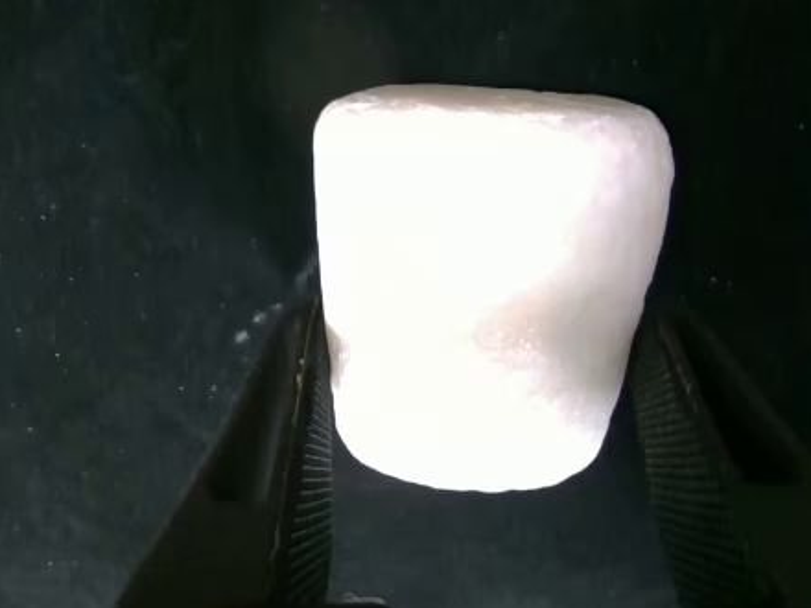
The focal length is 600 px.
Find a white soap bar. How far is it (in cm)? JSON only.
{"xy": [494, 190], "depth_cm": 9.8}
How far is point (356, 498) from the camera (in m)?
0.17
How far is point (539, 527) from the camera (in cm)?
17.9
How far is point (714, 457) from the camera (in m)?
0.09
